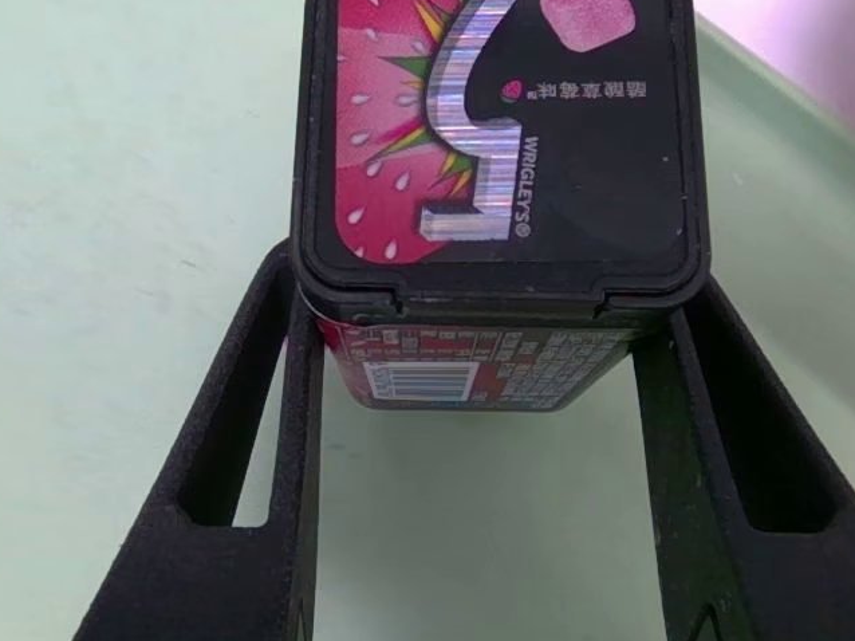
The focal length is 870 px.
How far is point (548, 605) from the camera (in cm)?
16.9
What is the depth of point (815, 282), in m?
0.185
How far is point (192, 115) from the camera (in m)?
0.208
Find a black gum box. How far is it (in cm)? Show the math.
Position in the image: (504, 234)
Edge pixels: (296, 161), (701, 167)
Size in the image = √((701 − 296)² + (167 − 161)²) = 405 px
Real size ≈ 4.6 cm
Distance = focal length × real size / size in the image = 870 × 4.6 / 405 = 9.9 cm
